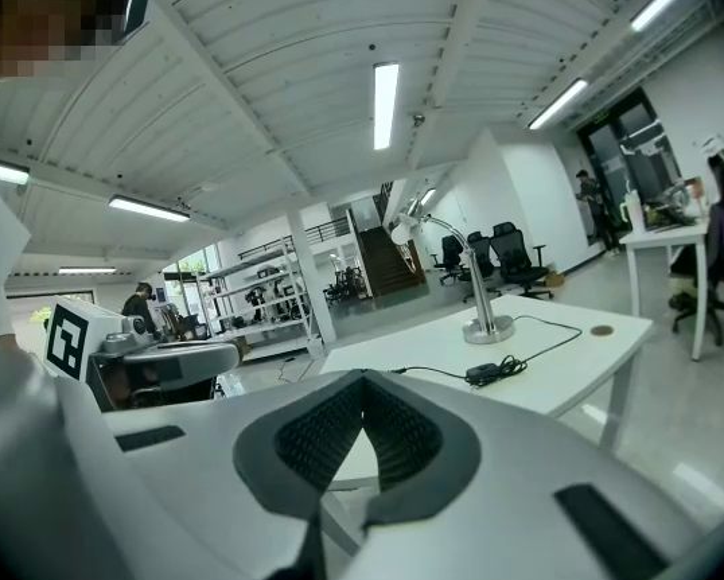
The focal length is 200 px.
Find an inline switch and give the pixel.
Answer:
[485, 373]

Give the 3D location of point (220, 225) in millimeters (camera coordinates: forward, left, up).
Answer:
(3549, 2921, 1285)

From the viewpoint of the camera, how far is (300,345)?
3327 millimetres

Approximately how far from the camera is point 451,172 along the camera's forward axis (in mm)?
4169

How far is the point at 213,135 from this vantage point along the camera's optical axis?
1562 mm

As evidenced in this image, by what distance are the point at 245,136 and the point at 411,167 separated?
2911mm

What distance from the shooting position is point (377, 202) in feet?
16.942

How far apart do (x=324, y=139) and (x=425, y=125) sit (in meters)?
1.416

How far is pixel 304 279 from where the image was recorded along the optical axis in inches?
149.32

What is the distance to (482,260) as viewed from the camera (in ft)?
10.641

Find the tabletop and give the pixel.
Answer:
[563,365]

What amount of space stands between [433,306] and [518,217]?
223.5cm

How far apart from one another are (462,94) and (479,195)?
2.122 m

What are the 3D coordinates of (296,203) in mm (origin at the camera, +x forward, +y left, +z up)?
(3646, 1276, 1666)

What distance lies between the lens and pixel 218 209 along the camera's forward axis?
10.317 ft

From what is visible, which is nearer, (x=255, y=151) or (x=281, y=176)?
(x=255, y=151)

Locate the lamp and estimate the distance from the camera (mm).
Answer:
(477, 287), 526 mm

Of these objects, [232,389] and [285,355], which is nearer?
[232,389]

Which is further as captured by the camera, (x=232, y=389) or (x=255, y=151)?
(x=232, y=389)

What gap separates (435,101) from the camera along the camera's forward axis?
1.773 meters
